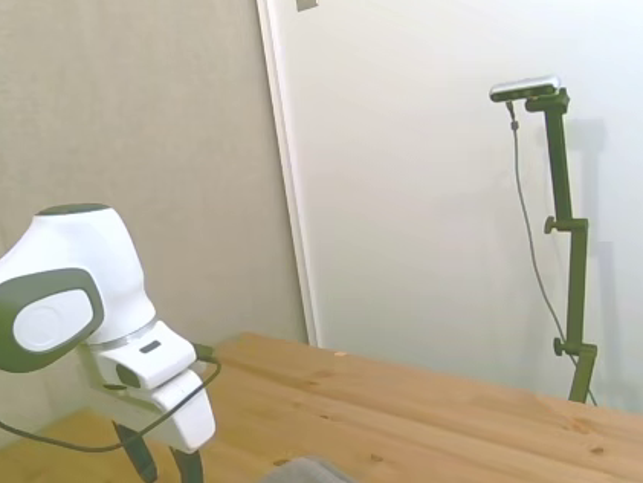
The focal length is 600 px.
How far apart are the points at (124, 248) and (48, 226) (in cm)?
7.1
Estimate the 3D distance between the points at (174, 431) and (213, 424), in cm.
3.8
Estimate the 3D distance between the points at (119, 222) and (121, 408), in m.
0.21
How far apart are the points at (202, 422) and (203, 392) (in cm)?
3.0
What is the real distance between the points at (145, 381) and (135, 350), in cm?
4.1
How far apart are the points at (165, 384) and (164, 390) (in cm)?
0.8
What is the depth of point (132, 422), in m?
0.66
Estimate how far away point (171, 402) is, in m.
0.58
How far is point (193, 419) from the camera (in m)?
0.59
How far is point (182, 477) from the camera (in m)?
0.65
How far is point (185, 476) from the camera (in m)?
0.64
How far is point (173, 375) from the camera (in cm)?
58.5
